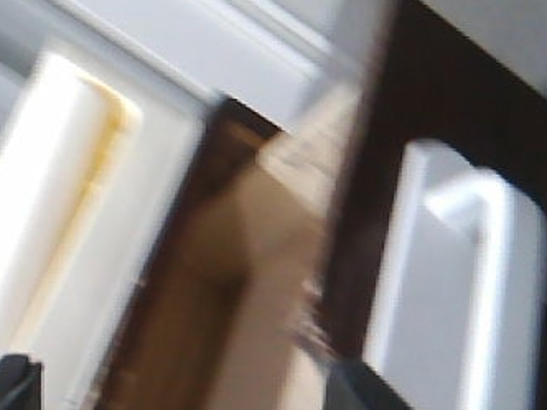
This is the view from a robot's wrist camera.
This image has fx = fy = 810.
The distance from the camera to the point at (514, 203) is 8.6 in.
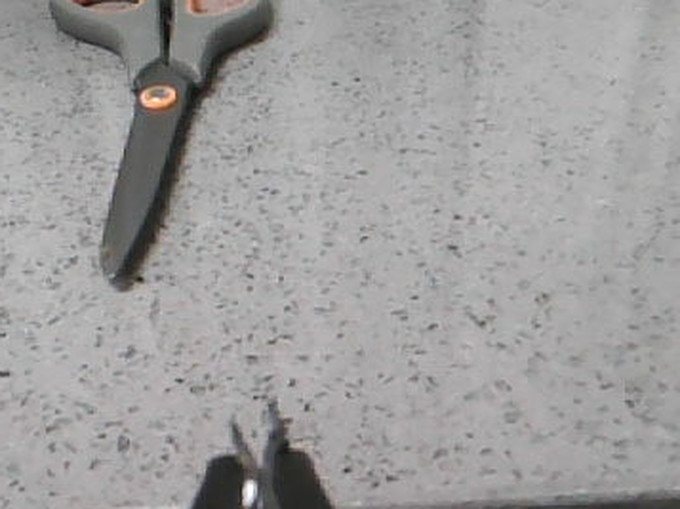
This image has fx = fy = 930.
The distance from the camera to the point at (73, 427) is 7.1 in.
